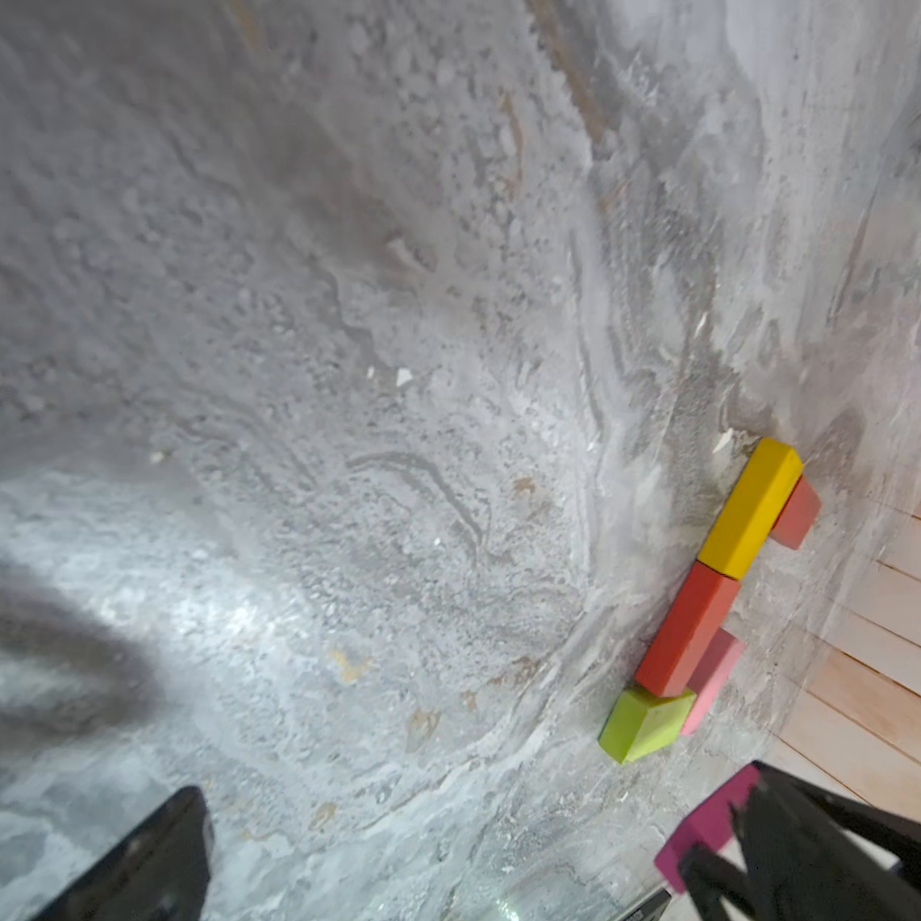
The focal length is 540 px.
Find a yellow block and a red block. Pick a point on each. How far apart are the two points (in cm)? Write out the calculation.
Yellow block: pixel (774, 468), depth ≈ 23.5 cm
Red block: pixel (704, 599), depth ≈ 24.3 cm
Gap in the image plane ≈ 6.1 cm
Depth gap = 24.3 - 23.5 = 0.8 cm
Total distance = sqrt(gap in the image plane^2 + depth gap^2) = sqrt(6.1^2 + 0.8^2) = 6.2 cm
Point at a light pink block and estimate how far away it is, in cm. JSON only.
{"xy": [714, 667], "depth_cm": 28.7}
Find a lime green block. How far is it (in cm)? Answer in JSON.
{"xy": [645, 720], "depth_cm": 24.8}
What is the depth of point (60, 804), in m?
0.097
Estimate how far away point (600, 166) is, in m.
0.119
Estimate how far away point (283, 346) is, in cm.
9.0
